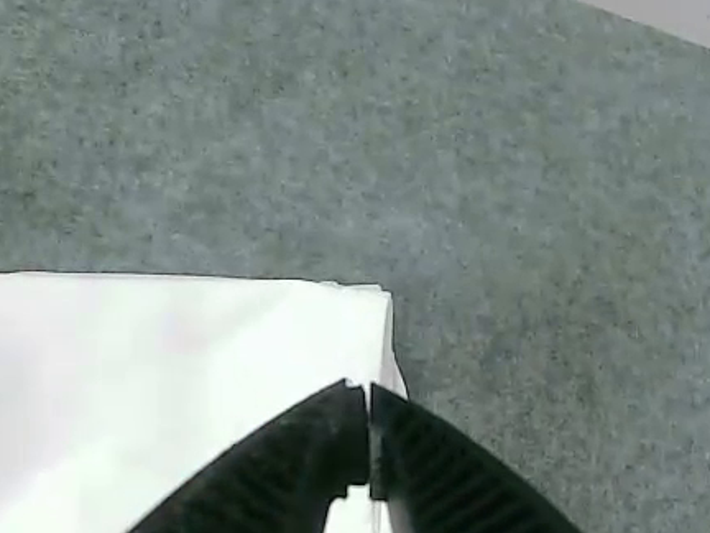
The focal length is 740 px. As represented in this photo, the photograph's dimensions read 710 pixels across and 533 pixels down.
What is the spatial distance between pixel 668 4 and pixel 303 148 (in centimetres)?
51.5

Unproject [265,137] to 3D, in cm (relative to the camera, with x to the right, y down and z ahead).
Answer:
(-3.8, -5.4, 32.2)

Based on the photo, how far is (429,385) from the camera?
311mm

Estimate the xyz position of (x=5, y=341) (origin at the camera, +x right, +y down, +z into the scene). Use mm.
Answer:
(-115, 25, 256)

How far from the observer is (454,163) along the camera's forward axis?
0.347 m

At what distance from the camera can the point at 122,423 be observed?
0.842 feet

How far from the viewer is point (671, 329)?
1.171ft

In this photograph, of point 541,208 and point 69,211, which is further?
point 541,208

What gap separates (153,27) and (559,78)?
7.74 inches

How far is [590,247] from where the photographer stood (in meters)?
0.357

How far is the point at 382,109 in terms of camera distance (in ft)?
1.128

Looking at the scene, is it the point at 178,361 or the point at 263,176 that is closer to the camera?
the point at 178,361

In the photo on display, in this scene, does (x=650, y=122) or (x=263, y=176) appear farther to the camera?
(x=650, y=122)

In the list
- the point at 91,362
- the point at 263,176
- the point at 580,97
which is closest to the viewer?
the point at 91,362

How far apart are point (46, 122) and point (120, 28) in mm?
51

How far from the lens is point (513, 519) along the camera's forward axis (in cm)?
9.6

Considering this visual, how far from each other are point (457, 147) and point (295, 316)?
0.129 meters

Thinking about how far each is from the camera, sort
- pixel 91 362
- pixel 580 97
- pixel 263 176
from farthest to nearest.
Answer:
pixel 580 97, pixel 263 176, pixel 91 362

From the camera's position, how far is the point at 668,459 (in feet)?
1.099

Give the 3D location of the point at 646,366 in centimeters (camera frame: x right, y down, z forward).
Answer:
(13.9, 4.7, 34.6)

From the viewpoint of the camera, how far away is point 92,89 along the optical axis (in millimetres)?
305

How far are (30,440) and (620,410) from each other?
0.799ft

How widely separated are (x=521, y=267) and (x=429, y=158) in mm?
66
